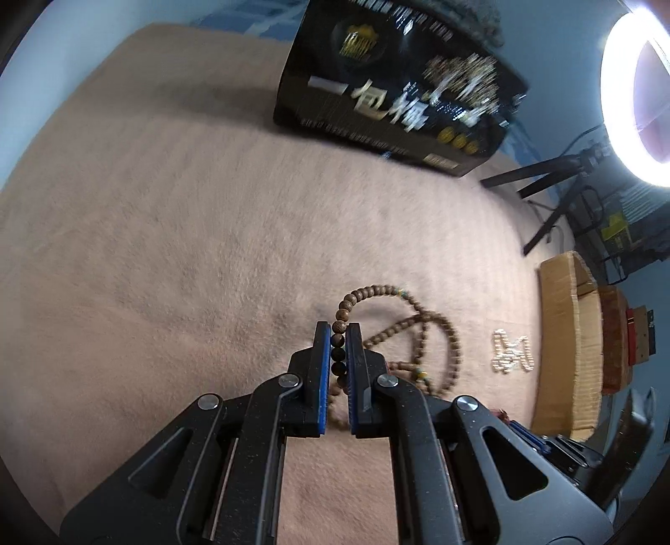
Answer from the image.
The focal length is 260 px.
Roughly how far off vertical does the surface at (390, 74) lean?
About 25 degrees.
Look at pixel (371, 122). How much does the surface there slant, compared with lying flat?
About 87 degrees.
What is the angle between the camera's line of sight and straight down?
About 27 degrees.
